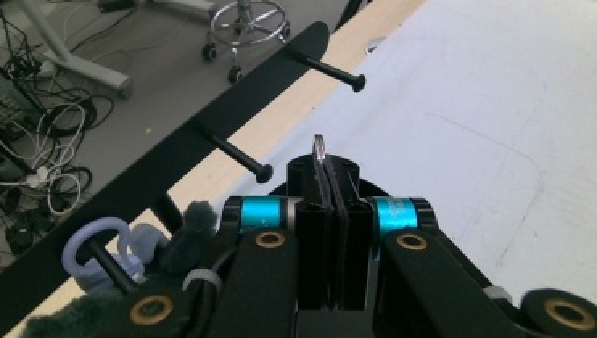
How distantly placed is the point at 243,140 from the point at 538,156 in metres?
0.314

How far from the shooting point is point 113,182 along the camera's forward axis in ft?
0.442

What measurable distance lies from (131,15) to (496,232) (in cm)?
199.7

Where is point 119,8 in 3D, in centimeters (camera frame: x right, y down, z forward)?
(-96.0, -86.1, 182.9)

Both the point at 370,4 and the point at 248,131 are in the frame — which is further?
the point at 370,4

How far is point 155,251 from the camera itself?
179 millimetres

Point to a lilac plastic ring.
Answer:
(94, 243)

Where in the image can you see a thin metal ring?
(319, 145)

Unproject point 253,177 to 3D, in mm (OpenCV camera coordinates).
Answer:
(-48, 9, 368)

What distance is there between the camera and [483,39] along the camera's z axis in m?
0.474

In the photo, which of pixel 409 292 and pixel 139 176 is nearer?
pixel 409 292

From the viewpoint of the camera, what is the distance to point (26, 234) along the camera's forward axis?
1051 mm

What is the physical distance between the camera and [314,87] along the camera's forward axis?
1.484 feet

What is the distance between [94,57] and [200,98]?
0.650 metres

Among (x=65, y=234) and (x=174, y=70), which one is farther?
(x=174, y=70)

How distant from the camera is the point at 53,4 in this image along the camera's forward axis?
190.9cm

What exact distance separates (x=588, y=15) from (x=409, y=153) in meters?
0.359

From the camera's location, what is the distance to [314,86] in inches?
17.95

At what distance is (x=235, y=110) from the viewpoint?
16.9cm
